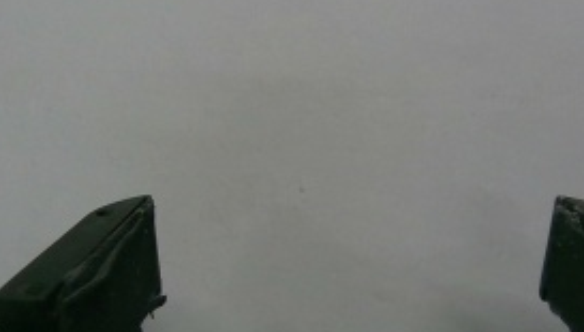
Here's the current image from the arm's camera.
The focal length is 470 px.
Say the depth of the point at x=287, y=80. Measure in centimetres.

That's 16.4 centimetres.

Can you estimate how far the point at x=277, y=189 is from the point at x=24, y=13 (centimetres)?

12.8 centimetres or so.

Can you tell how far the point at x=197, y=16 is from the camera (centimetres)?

Approximately 18.3 centimetres.

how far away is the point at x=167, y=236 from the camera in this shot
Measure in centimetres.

13.5 centimetres or so.

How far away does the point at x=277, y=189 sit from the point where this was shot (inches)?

Roughly 5.6 inches from the viewpoint.

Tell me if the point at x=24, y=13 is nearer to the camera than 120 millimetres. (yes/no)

No

